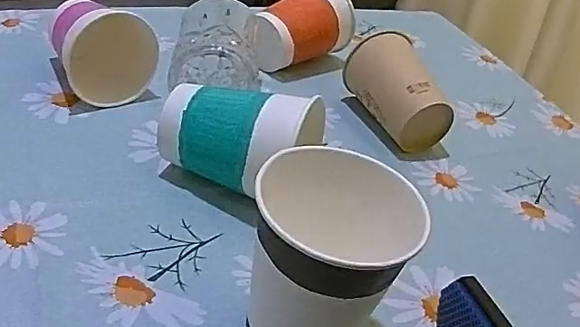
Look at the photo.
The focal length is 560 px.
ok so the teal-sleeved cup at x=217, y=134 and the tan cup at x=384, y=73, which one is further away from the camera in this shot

Of the two, the teal-sleeved cup at x=217, y=134 and the tan cup at x=384, y=73, the farther is the tan cup.

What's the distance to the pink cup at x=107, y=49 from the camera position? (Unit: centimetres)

The camera is separated from the pink cup at x=107, y=49 by 40.8 centimetres.

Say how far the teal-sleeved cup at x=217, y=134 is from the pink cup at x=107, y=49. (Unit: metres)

The real-world distance between the teal-sleeved cup at x=217, y=134 and the pink cup at x=107, y=49 is approximately 0.127 metres.

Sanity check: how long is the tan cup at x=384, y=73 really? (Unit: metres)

The length of the tan cup at x=384, y=73 is about 0.103 metres.

